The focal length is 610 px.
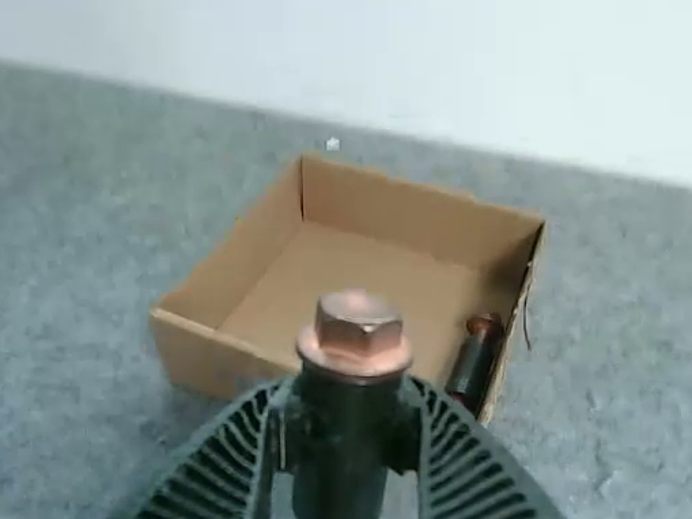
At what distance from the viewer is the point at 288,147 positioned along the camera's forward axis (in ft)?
1.58

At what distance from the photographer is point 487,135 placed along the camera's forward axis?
473mm

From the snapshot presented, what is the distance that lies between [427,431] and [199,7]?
463mm

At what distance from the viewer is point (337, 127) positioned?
50.8 cm

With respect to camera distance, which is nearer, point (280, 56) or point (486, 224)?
point (486, 224)

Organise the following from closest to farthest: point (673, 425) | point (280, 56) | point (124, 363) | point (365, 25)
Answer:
1. point (673, 425)
2. point (124, 363)
3. point (365, 25)
4. point (280, 56)

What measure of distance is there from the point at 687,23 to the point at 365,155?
9.13 inches

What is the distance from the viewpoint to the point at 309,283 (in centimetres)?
36.3

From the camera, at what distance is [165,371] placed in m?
0.32

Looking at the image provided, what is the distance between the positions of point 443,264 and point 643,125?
0.19 m

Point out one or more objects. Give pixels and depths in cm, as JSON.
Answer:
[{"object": "sleeved bolt", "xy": [341, 408], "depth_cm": 10.1}, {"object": "box", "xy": [340, 269], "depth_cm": 37.1}]

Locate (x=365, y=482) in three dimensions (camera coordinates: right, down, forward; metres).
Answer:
(0.003, 0.040, 0.109)

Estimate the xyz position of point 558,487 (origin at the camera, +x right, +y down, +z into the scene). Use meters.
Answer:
(0.095, 0.102, 0.269)

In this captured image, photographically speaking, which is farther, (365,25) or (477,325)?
(365,25)

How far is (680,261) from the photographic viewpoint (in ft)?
1.24

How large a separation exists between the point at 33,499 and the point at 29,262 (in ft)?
0.53

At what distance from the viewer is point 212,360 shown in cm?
28.0

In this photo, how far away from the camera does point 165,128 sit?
501mm
